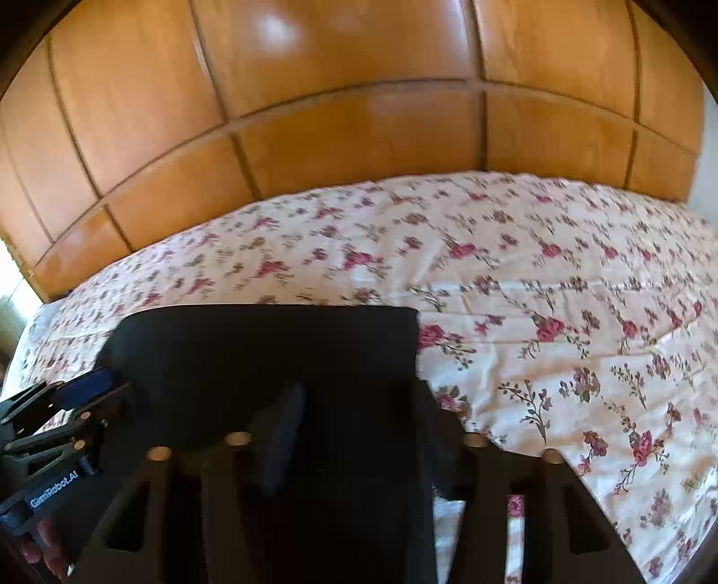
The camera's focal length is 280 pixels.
farther object (the point at 448,108 | the point at 475,151):
the point at 475,151
more distant: the point at 526,417 or the point at 455,103:
the point at 455,103
camera-to-point at 394,273 distance:
23.2 cm
more distant: the point at 439,175 or the point at 555,298:
the point at 439,175
dist the point at 448,108 to the point at 475,151:
8.5 cm
